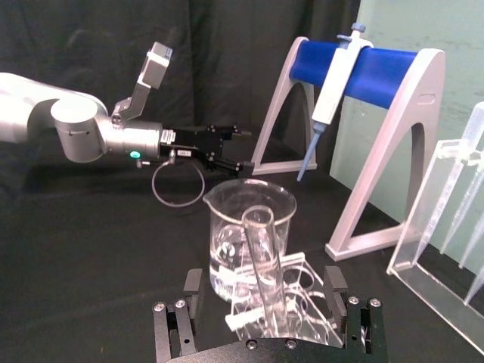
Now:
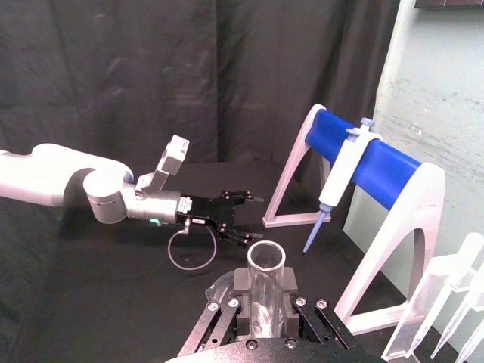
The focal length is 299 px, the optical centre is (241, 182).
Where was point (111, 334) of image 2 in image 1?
[93, 271]
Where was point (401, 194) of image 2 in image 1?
[401, 85]
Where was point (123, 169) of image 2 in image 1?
[95, 102]
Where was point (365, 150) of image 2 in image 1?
[357, 59]
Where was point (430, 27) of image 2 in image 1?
out of view
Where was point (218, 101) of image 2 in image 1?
[193, 60]
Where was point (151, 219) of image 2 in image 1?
[131, 153]
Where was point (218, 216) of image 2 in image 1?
[206, 147]
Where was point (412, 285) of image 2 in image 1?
[410, 198]
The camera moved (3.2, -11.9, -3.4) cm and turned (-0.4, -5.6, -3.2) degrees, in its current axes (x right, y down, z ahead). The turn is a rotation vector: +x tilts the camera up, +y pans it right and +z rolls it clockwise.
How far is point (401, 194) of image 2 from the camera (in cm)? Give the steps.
In image 1: (401, 85)
Lens distortion: small
With the camera's turn undone = (401, 85) rotated by (0.4, 5.6, 3.2) degrees = (447, 87)
Shift in y = 87 - 194 = -107 px
Pixels from centre = 87 - 182 = -95 px
Depth = (focal length * move down - pixels from centre * move ahead) / shift = (299 * (-11.9) - (-95) * (-3.4)) / (-107) = (-3558.1 - 323) / (-107) = -3881.1 / (-107) = 36.3 cm
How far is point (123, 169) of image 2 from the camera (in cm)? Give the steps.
In image 1: (95, 102)
Lens distortion: small
With the camera's turn undone = (95, 102) rotated by (0.4, 5.6, 3.2) degrees = (134, 96)
Shift in y = 96 - 169 = -73 px
Pixels from centre = 96 - 182 = -86 px
Depth = (focal length * move down - pixels from centre * move ahead) / shift = (299 * (-11.9) - (-86) * (-3.4)) / (-73) = (-3558.1 - 292.4) / (-73) = -3850.5 / (-73) = 52.7 cm
